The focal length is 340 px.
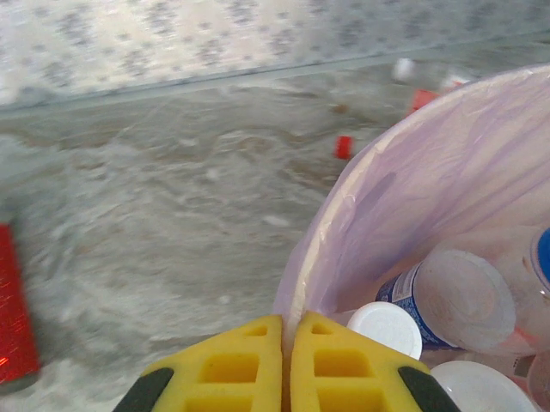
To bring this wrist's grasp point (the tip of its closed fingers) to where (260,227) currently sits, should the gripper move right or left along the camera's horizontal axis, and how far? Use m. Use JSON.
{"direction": "left", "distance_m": 0.024}

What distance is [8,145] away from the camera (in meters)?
0.486

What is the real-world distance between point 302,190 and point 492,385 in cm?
32.0

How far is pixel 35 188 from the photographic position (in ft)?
1.478

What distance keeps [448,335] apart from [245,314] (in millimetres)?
241

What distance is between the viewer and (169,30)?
484 mm

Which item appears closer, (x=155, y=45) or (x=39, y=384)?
(x=39, y=384)

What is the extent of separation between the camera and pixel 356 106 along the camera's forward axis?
0.520m

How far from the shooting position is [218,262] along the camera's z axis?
401mm

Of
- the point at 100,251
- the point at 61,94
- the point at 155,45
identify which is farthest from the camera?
the point at 61,94

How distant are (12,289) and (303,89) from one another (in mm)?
465

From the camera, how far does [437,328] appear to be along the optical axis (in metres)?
0.173

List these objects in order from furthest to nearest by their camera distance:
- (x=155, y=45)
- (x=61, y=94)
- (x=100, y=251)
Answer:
(x=61, y=94) → (x=155, y=45) → (x=100, y=251)

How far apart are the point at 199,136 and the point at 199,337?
0.279 metres

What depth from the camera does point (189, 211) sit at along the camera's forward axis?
0.433 meters

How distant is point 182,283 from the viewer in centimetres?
38.9

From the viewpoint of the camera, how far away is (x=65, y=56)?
1.588 ft

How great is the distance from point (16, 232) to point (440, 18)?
708 millimetres

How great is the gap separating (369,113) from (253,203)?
0.231m

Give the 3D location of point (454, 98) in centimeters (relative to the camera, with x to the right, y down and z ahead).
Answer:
(6.6, -4.1, 12.6)

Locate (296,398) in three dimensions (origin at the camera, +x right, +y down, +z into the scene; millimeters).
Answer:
(3, 31, 54)

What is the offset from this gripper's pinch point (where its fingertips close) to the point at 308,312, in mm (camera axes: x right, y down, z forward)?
(6, -7, -3)

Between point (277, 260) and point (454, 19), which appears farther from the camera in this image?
point (454, 19)

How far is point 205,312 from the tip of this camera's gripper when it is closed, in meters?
0.304

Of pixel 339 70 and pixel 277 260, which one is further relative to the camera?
pixel 339 70

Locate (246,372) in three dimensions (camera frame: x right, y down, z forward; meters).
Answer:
(-0.007, 0.035, 0.071)

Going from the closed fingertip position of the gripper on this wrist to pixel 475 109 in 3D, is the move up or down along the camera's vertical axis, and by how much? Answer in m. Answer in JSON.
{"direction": "up", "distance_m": 0.074}
